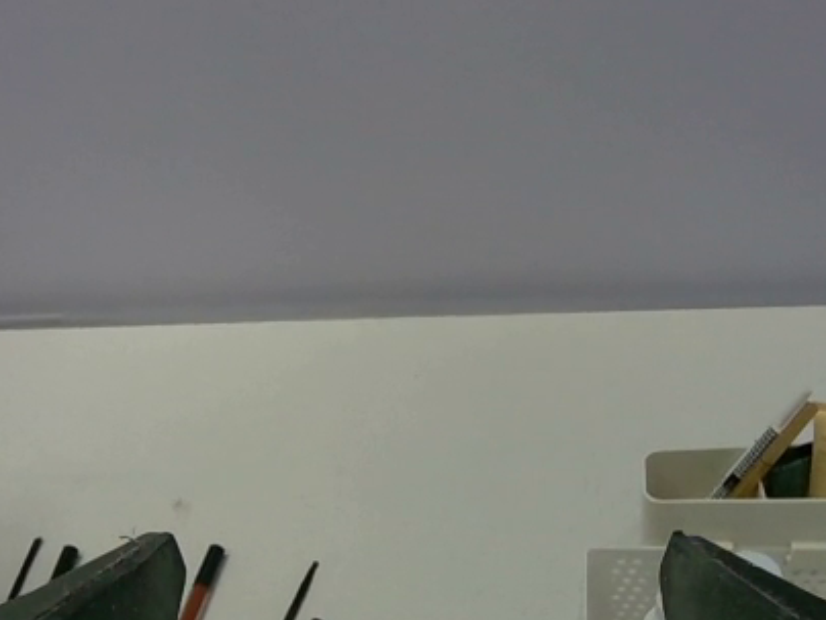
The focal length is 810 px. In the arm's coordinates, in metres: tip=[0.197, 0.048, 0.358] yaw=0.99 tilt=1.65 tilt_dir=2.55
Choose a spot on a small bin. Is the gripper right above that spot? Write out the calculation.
Small bin: at (679, 475)
Going straight down, the gripper lands: below the picture
Offset right in the picture ~ 0.108 m
Offset up in the picture ~ 0.231 m
Picture right, in the arm's axes = (cos(yaw), sin(yaw)) = (cos(0.99), sin(0.99)) = (0.549, 0.836)
Picture up, in the arm's axes = (-sin(yaw), cos(yaw)) = (-0.836, 0.549)
Move = offset right * picture right + offset up * picture up = 0.108 * (0.549, 0.836) + 0.231 * (-0.836, 0.549) = (-0.134, 0.217) m
New position = tip + move = (0.197, 0.048) + (-0.134, 0.217) = (0.063, 0.265) m
Distance to move = sqrt((-0.134)**2 + 0.217**2) = 0.255 m
Lined up (within 0.02 m)? 0.255 >= 0.02, so no
